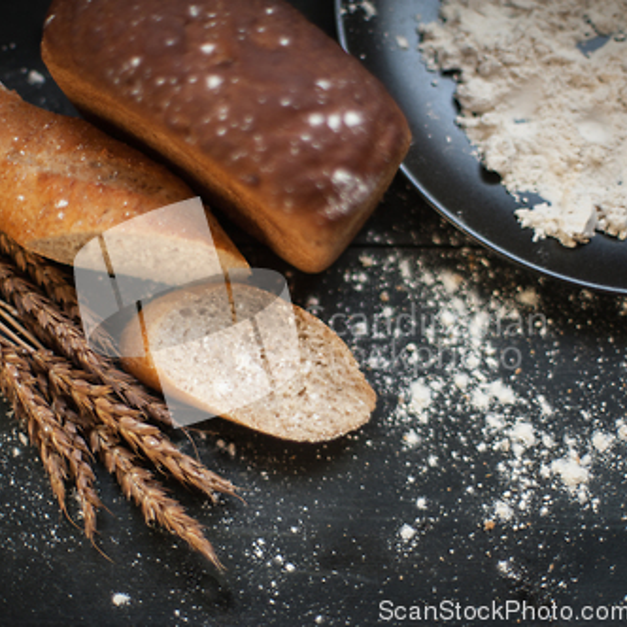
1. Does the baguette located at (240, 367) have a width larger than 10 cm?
No.
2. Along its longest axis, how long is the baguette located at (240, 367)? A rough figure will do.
Physically, the baguette located at (240, 367) is about 11 cm in length.
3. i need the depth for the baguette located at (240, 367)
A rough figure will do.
Relative to the camera, the baguette located at (240, 367) sits at a depth of 28 cm.
